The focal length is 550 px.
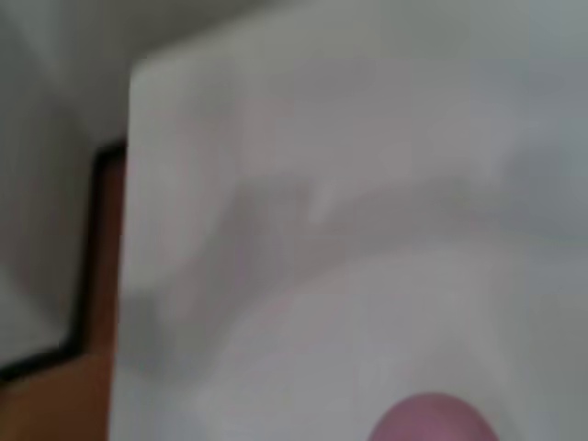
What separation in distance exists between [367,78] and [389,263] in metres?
0.196

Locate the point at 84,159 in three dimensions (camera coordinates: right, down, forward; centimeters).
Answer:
(-60.1, -17.4, 155.9)

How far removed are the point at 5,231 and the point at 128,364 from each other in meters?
0.948

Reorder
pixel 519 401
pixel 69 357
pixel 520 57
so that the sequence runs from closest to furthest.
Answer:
pixel 519 401, pixel 520 57, pixel 69 357

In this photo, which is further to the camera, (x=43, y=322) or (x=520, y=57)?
(x=43, y=322)

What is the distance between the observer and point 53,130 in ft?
4.733

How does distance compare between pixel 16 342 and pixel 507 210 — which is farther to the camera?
pixel 16 342

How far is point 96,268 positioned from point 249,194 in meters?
1.129

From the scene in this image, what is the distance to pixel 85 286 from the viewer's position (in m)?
1.440

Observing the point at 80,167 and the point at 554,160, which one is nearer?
the point at 554,160

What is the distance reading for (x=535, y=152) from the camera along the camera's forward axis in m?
0.395

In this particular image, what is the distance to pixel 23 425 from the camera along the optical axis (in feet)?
4.054

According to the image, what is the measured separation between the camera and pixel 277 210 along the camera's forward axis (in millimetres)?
444

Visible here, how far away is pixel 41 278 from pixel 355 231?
110.2cm

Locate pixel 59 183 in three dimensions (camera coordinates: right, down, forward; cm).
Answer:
(-61.4, -9.8, 142.9)

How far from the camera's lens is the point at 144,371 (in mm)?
397

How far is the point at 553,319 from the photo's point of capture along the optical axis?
32.9 centimetres

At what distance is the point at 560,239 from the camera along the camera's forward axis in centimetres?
35.4

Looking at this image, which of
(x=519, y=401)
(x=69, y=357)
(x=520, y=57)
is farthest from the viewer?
(x=69, y=357)

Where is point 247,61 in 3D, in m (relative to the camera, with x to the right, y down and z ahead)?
(-0.054, -0.166, 0.577)

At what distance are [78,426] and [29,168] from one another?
59.9 centimetres

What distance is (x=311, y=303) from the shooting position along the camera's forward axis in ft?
1.267

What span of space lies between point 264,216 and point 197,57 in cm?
25.1
